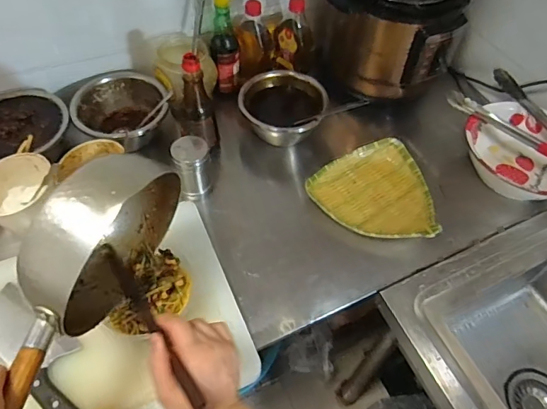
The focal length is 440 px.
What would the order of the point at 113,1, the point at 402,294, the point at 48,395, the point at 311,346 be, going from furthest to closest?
the point at 311,346 → the point at 113,1 → the point at 402,294 → the point at 48,395

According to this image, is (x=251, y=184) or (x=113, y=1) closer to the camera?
(x=113, y=1)

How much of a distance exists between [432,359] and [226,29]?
0.672m

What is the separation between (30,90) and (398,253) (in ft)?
2.409

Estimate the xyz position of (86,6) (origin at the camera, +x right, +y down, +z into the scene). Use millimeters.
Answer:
(-335, -361, 773)

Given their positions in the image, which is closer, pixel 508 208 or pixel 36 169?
pixel 36 169

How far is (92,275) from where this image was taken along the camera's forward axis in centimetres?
56.4

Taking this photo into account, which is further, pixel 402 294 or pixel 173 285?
pixel 402 294

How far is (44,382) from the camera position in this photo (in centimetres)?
58.6

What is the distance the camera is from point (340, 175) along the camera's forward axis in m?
0.823

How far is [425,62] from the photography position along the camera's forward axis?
0.812m

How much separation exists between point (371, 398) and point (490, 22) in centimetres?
104.5

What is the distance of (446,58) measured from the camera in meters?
0.851

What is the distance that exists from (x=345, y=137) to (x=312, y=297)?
0.484 meters

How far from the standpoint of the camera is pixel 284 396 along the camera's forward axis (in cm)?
133.0

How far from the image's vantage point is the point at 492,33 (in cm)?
87.8

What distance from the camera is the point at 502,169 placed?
834 millimetres

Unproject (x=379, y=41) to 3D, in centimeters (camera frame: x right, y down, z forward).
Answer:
(21.4, -33.0, 85.0)

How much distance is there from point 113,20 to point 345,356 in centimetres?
108.2

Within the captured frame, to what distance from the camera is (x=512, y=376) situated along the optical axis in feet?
2.658

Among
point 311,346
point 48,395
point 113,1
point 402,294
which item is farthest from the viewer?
point 311,346

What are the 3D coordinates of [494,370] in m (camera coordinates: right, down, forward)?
(0.405, 0.298, 0.819)

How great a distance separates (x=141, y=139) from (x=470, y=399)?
687mm
